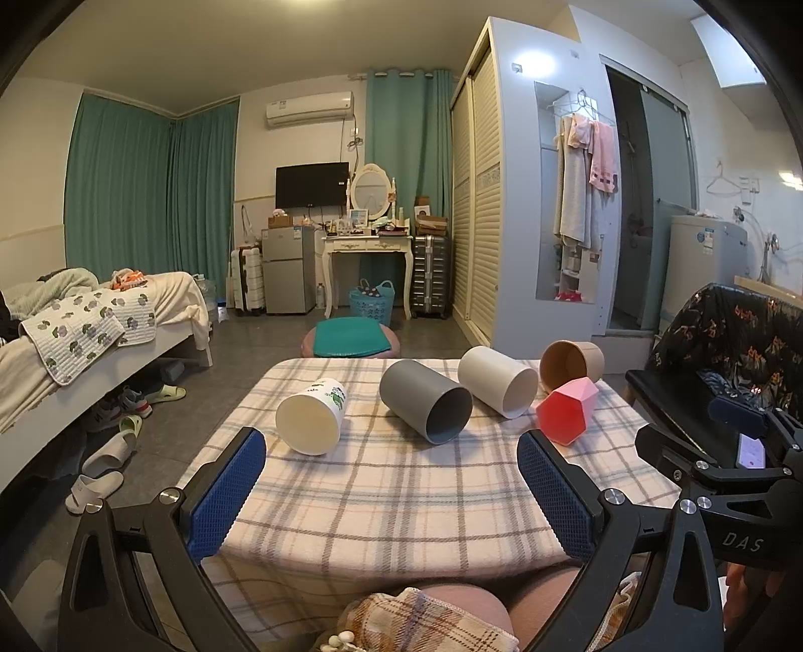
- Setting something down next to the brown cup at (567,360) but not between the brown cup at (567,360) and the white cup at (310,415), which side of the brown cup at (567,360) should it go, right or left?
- right
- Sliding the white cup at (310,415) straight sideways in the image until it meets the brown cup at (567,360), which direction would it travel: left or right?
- right
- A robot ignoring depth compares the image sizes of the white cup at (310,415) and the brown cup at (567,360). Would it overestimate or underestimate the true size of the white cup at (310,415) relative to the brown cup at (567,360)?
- overestimate
